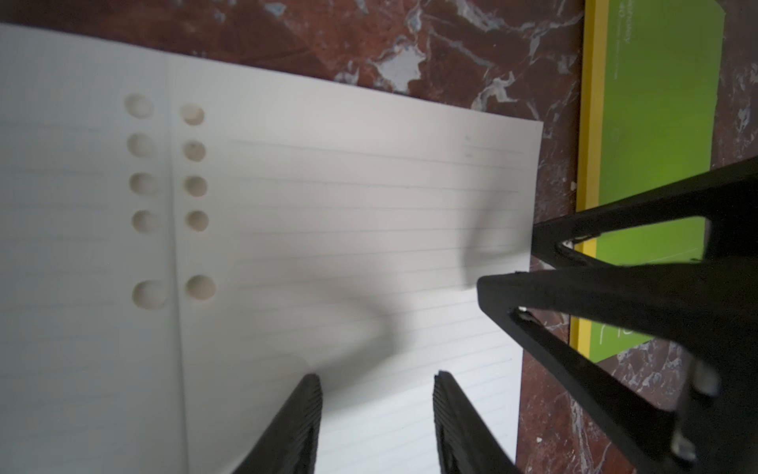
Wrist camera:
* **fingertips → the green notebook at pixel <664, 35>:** 0.249 m
